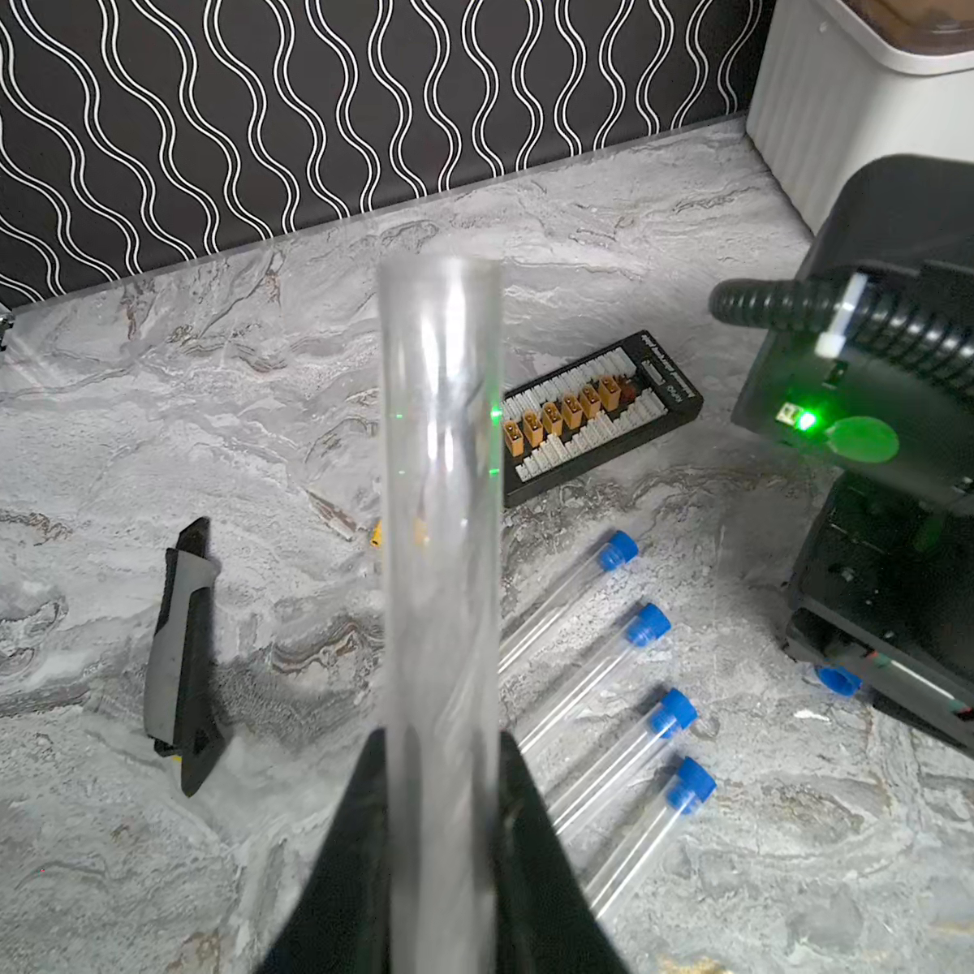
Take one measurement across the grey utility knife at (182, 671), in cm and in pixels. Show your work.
Physical size ~ 13.7 cm
Edge pixels: (174, 545), (191, 795)
Size in the image = sqrt((191 - 174)**2 + (795 - 545)**2) = 251 px
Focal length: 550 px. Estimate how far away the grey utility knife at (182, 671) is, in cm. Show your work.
Distance from the camera = focal length * physical size / size in the image = 550 * 13.7 / 251 = 30.0 cm
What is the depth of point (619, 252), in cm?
45.2
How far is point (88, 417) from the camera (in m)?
0.435
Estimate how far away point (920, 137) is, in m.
0.345
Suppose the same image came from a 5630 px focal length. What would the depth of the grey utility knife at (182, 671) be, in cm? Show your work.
Distance from the camera = focal length * physical size / size in the image = 5630 * 13.7 / 251 = 307.3 cm
